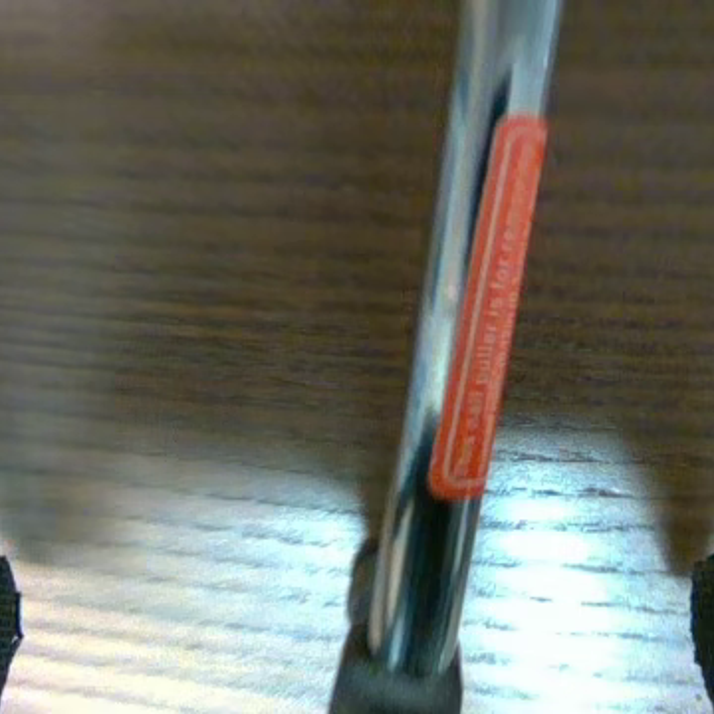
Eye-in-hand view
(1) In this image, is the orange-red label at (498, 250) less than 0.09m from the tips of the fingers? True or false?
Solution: true
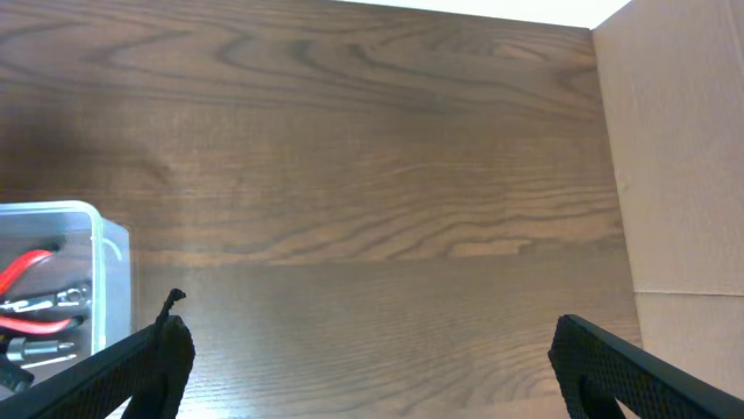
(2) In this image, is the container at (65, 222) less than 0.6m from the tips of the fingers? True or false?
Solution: true
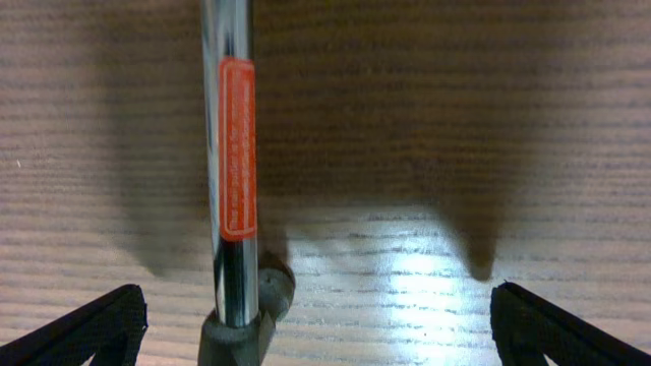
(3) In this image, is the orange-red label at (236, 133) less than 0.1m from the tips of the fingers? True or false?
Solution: true
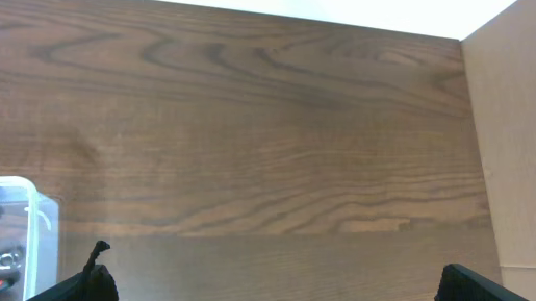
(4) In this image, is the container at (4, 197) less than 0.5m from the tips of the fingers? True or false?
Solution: true
